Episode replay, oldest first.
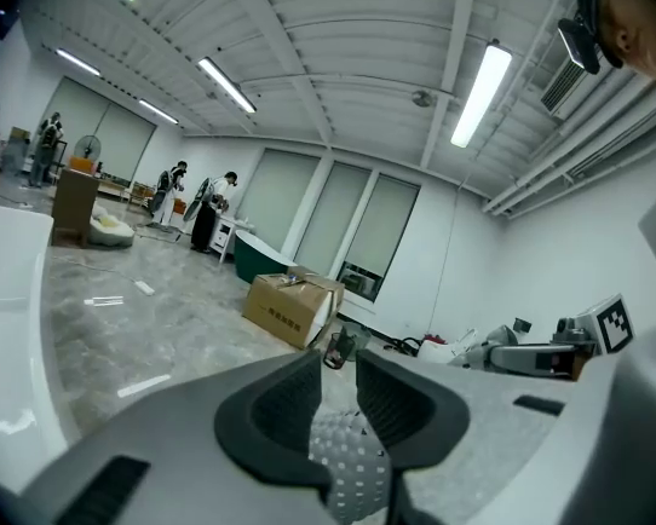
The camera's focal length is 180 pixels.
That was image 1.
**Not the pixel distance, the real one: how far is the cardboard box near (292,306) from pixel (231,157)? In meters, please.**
about 4.36m

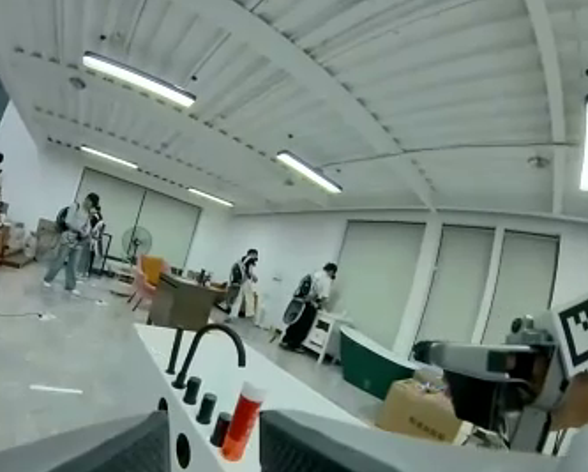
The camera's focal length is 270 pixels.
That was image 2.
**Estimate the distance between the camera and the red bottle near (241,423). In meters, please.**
about 0.52m

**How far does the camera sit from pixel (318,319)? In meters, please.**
about 4.40m

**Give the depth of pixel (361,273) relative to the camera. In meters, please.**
about 4.91m

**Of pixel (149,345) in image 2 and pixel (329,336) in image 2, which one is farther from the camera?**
pixel (329,336) in image 2

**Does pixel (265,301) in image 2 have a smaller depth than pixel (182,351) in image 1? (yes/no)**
no

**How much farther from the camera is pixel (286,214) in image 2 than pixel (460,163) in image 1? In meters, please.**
4.60m

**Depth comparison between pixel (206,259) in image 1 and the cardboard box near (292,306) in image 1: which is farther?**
pixel (206,259) in image 1

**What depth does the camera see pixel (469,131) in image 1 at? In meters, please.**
about 1.30m

